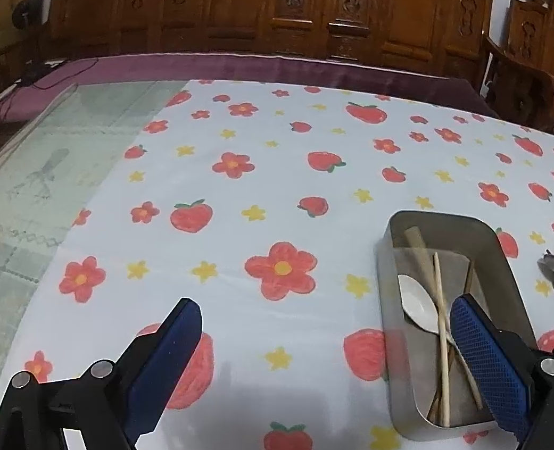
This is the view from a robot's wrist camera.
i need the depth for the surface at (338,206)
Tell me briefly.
Roughly 15.1 inches.
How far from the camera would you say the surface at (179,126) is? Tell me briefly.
Estimated at 20.1 inches.
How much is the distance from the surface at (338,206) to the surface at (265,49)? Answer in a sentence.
My estimate is 40.8 inches.
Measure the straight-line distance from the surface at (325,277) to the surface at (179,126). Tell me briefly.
Best guess: 14.2 inches.
